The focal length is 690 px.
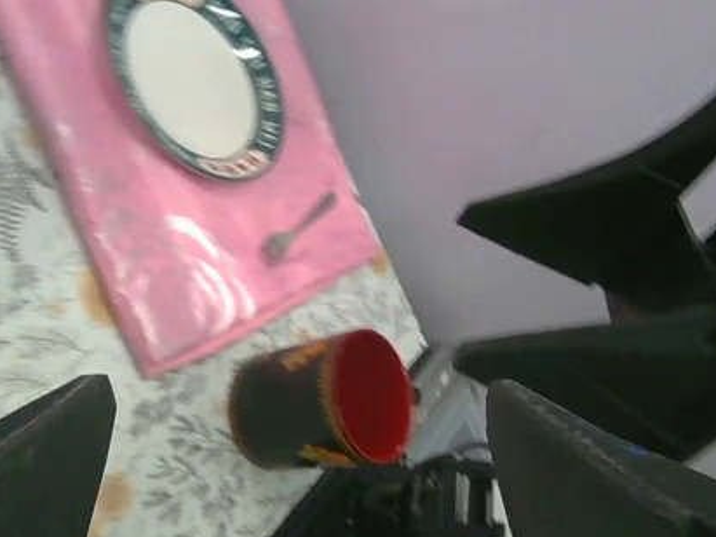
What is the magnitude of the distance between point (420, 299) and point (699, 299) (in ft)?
1.914

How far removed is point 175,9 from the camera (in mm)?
604

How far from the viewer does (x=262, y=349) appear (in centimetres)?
59.9

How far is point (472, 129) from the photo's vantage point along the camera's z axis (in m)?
0.743

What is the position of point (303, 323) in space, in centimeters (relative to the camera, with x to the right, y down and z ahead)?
(-5.2, 5.3, 65.4)

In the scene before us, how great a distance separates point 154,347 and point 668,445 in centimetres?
35.4

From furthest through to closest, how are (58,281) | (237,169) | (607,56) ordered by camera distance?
(607,56), (237,169), (58,281)

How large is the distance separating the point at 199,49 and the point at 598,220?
433 mm

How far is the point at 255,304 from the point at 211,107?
18.1cm

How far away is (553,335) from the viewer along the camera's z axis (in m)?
0.232

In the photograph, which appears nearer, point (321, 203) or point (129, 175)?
point (129, 175)

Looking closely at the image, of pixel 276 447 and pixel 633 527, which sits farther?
pixel 276 447

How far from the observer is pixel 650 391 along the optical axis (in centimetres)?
23.0

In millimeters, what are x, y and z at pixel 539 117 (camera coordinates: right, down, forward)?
(180, -150, 711)

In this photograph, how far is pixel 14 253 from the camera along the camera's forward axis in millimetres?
434

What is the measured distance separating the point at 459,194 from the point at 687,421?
562 mm

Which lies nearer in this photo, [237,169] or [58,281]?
[58,281]

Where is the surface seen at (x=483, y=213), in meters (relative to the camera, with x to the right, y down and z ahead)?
(0.056, -0.024, 0.313)

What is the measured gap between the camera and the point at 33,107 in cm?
47.0

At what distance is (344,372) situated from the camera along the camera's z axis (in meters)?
0.561

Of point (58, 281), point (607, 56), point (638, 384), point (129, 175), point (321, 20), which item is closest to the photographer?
point (638, 384)

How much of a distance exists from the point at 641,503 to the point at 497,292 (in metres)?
0.734

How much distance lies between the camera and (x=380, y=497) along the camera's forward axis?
604mm
